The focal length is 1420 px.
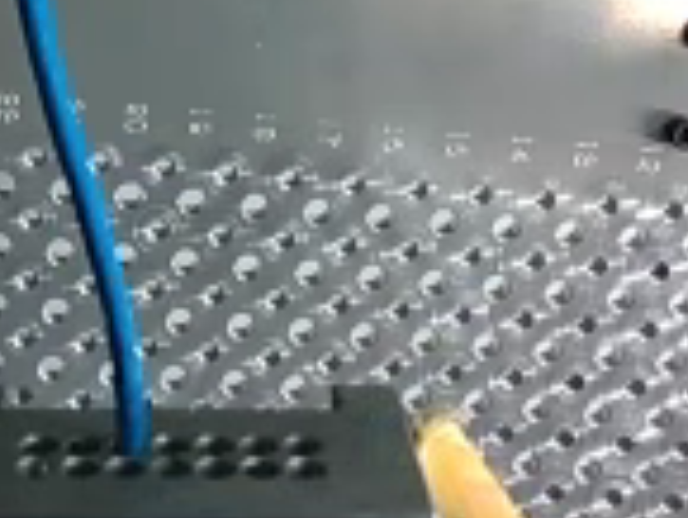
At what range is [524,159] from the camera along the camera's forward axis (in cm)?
45.5

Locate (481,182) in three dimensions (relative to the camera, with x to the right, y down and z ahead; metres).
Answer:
(0.042, -0.024, 0.456)

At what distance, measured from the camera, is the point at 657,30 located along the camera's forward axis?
44.8cm

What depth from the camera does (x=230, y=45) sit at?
432mm

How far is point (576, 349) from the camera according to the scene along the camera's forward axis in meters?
0.48

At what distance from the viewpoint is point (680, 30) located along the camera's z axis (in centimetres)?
44.9

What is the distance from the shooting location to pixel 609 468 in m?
0.49

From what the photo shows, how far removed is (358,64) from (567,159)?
2.85 inches

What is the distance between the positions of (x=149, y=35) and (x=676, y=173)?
16.9cm

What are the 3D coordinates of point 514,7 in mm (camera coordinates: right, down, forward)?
(50, -75, 440)

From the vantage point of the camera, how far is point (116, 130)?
0.43 m

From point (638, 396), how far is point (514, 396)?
0.04m

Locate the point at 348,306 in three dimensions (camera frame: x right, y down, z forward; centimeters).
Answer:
(0.1, 1.5, 46.3)

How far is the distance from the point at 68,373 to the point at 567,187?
0.553 ft

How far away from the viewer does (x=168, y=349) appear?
458 millimetres

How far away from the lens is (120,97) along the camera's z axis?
1.416 ft

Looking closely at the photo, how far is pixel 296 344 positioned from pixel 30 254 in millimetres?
91

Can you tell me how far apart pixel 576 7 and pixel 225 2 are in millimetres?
105
